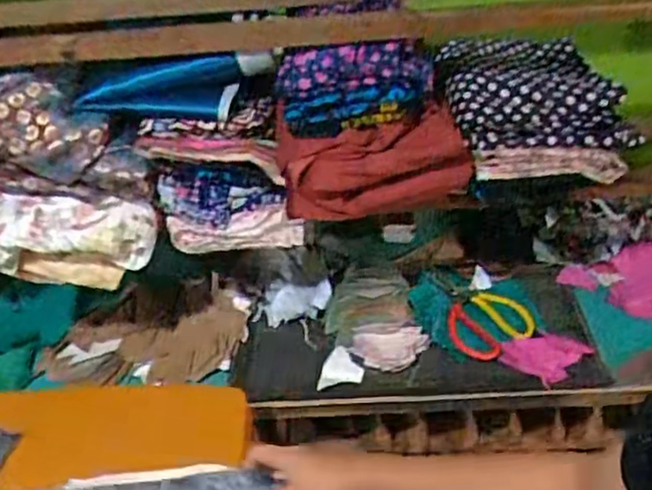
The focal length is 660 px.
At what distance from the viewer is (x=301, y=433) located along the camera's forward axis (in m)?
1.137

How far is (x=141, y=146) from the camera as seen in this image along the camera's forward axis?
813 mm

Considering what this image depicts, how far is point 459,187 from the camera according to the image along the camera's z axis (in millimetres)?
829

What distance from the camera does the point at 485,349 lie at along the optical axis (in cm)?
95.7

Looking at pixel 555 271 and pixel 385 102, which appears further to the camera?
pixel 555 271

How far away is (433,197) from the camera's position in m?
0.830

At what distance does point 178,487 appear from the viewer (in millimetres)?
642

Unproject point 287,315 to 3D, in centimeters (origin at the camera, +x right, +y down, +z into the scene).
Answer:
(-6.2, 11.4, 106.1)

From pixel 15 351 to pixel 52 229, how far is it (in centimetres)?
40.0

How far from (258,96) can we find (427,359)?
0.441m

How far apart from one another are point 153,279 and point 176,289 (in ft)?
0.164

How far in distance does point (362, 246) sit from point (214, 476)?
0.636 metres

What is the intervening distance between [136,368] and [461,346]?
0.494 metres

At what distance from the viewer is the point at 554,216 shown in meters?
1.130

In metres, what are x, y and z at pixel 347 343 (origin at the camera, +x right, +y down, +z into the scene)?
(0.032, 0.149, 0.995)

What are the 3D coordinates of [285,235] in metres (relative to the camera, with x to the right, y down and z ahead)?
(-0.053, -0.013, 0.876)

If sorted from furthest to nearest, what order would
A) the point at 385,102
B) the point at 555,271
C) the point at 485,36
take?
the point at 555,271 > the point at 485,36 > the point at 385,102

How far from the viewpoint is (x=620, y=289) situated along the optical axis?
1075 mm

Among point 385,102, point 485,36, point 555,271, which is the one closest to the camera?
point 385,102

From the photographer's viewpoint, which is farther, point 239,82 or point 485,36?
point 485,36

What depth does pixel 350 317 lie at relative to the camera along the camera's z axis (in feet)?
3.319

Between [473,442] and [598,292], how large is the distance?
0.331 metres

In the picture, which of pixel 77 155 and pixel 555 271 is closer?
pixel 77 155
